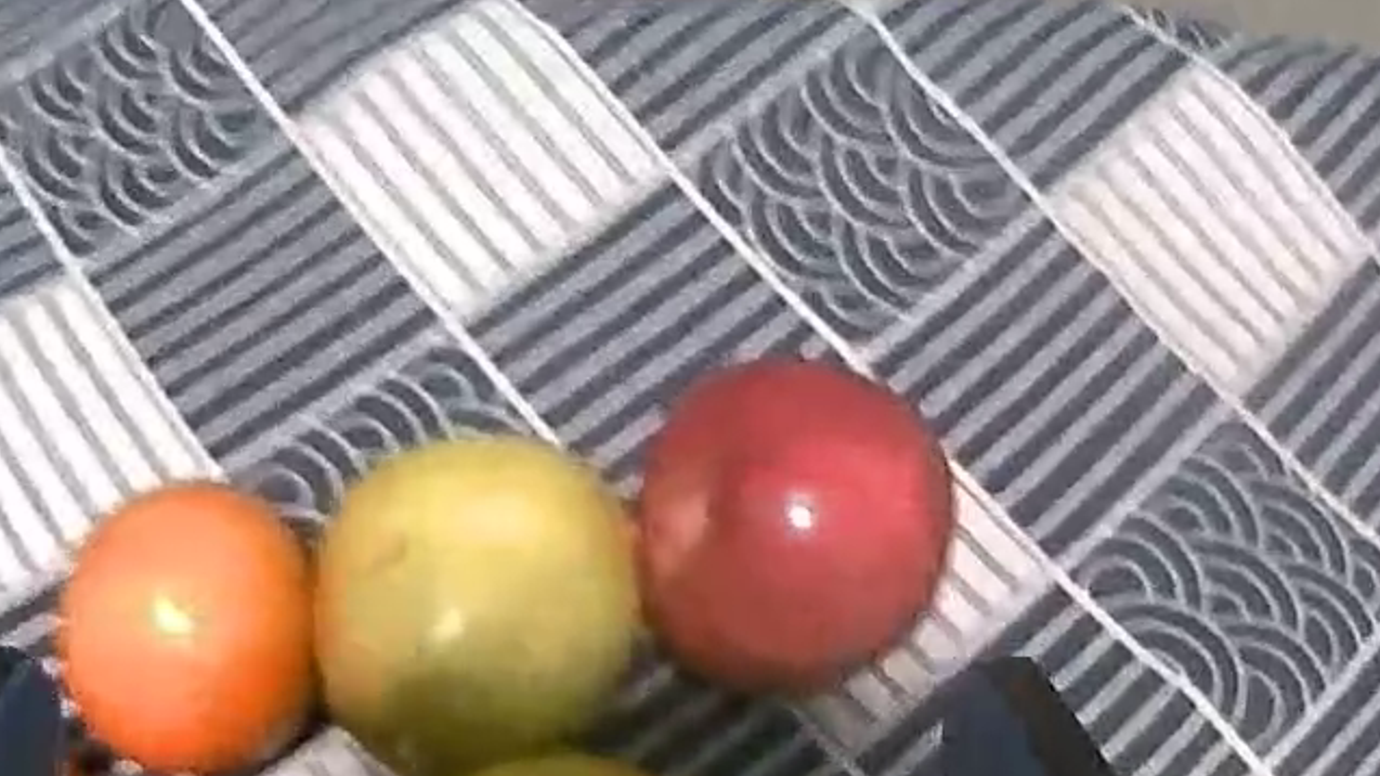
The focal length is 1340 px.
**Question:** From the camera's perspective, is 'to the right of the dark red apple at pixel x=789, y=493' a wrong description of where the orange at pixel x=187, y=610 is? Format: JSON
**Answer:** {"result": "yes"}

**Question:** Suppose the wrist-camera picture is spun 180 degrees. Of the orange at pixel x=187, y=610 or the dark red apple, which ends up closer to the image's bottom? Format: JSON
**Answer:** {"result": "the dark red apple"}

**Question:** In normalised coordinates running from -1 at the left edge to +1 at the right edge, is the orange at pixel x=187, y=610's horizontal coordinate negative or positive? Format: JSON
**Answer:** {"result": "negative"}

